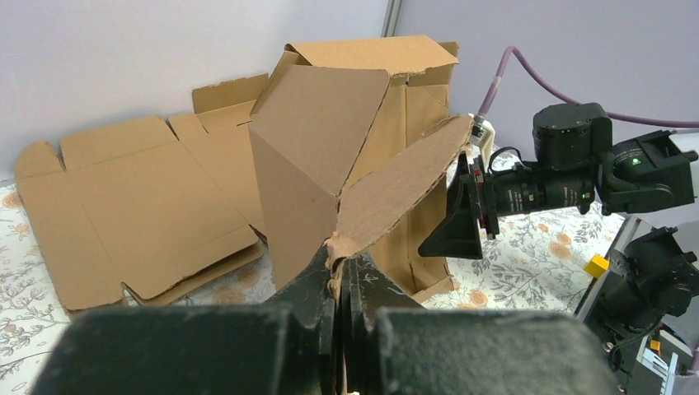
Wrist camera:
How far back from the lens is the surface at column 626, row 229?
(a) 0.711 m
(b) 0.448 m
(a) 0.711 m
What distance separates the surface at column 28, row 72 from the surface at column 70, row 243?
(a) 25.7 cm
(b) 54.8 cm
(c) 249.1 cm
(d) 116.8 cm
(a) 25.7 cm
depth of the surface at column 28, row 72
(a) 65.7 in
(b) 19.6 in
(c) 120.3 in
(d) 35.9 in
(b) 19.6 in
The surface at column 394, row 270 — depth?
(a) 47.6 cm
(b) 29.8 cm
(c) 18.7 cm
(a) 47.6 cm
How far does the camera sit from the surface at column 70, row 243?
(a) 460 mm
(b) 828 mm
(a) 460 mm
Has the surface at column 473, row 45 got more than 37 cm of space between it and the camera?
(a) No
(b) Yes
(b) Yes
